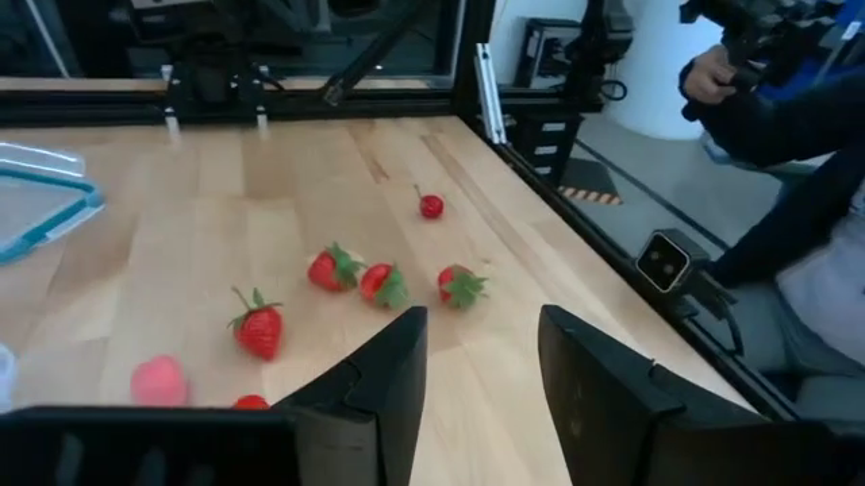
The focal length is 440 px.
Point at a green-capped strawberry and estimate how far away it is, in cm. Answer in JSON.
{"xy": [461, 284], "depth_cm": 34.5}
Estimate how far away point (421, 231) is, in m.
0.441
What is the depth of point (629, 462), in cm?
6.2
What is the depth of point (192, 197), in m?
0.434
